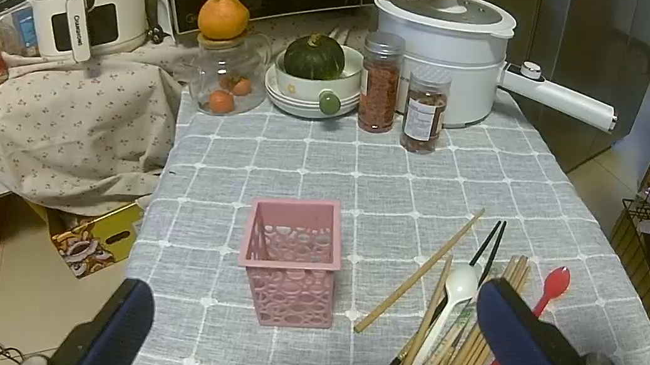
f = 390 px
In comparison with the red spoon @ (555, 284), is the green squash @ (315, 56) positioned left or right in the photo?
left

versus the red spoon @ (555, 284), is the green squash @ (315, 56) farther or closer in camera depth?
farther

With respect to the picture, does the green squash @ (315, 56) head down or up to reach the pink basket @ (290, 250)?
down

From the camera's point of view, does the pink basket @ (290, 250) need to move closer or farther to get to the green squash @ (315, 56)?
farther

